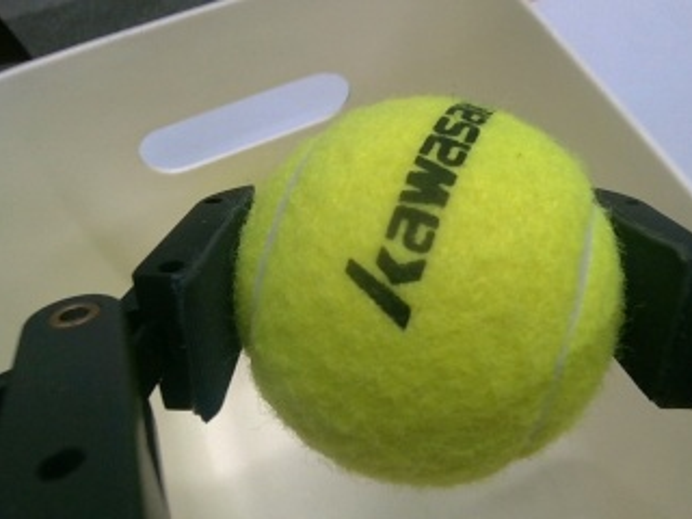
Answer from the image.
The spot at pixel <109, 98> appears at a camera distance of 0.157 m.
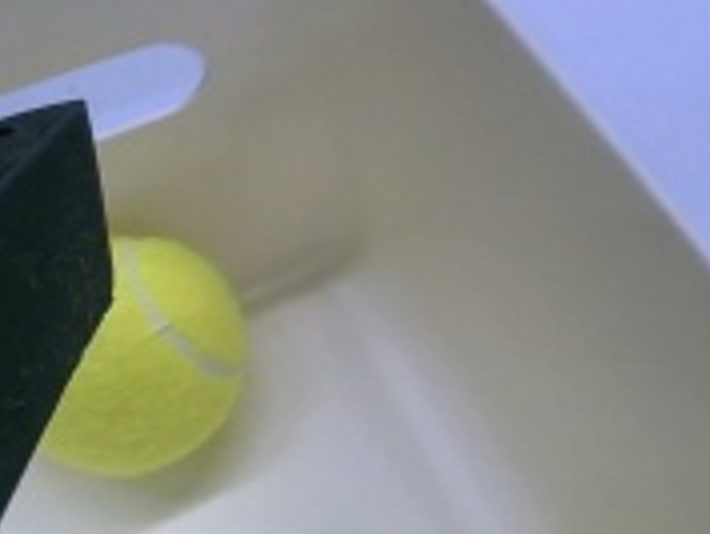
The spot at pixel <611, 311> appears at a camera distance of 0.177 m.
